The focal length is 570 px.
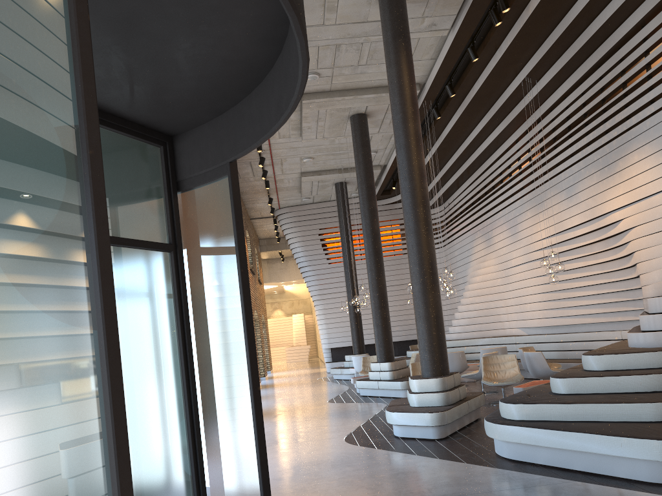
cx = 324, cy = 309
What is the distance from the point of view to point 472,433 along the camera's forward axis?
281 inches

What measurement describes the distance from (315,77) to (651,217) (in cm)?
607

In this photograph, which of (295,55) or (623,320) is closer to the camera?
(295,55)

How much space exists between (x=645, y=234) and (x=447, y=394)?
3.91 meters

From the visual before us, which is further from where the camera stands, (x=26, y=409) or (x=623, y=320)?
(x=623, y=320)

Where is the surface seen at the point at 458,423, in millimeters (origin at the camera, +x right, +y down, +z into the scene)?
(1719, 1473, 7331)

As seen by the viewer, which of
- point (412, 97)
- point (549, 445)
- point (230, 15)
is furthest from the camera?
point (412, 97)

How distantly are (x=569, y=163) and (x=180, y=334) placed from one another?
9070 millimetres

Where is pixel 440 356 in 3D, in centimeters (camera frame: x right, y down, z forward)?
(153, 62, 748)

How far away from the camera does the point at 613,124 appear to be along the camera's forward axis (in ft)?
28.8

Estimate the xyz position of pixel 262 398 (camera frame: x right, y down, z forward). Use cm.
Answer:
(-152, 221, 1410)

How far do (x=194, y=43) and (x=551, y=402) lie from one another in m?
4.50

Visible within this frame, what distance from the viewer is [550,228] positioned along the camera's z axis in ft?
36.9

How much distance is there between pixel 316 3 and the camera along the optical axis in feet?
26.0

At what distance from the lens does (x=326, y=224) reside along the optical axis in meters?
20.5

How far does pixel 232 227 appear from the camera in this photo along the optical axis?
3.27 m

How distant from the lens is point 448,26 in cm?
891

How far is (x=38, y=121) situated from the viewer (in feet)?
3.06

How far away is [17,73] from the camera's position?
92 centimetres

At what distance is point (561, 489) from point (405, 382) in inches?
261

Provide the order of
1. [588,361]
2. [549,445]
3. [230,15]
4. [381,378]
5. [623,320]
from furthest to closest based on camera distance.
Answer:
[381,378]
[623,320]
[588,361]
[549,445]
[230,15]

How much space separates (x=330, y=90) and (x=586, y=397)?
8020 millimetres

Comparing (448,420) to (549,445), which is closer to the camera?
(549,445)
